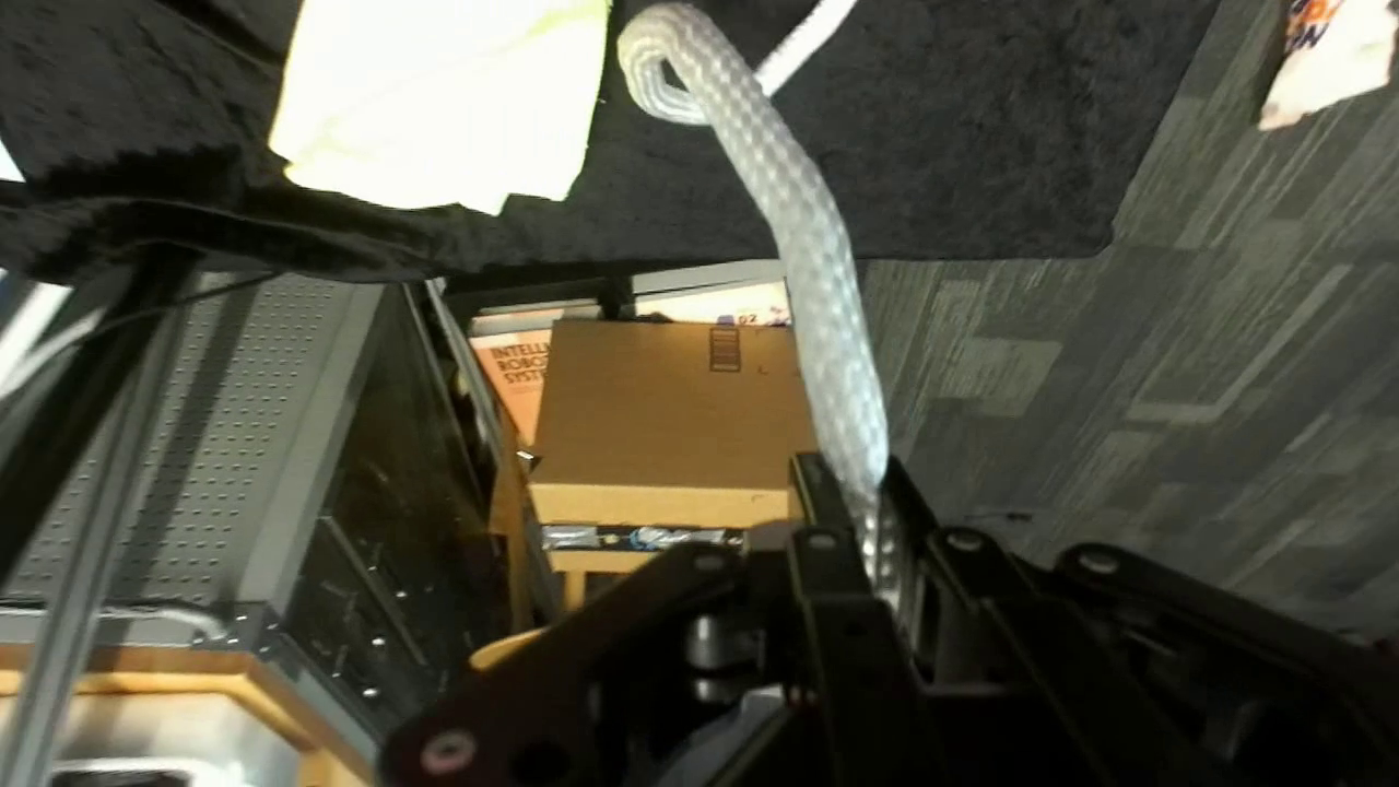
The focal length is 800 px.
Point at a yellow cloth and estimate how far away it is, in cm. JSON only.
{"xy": [439, 89], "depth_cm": 41.9}
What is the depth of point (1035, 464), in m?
2.667
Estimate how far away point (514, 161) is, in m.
0.448
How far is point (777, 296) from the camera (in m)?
1.061
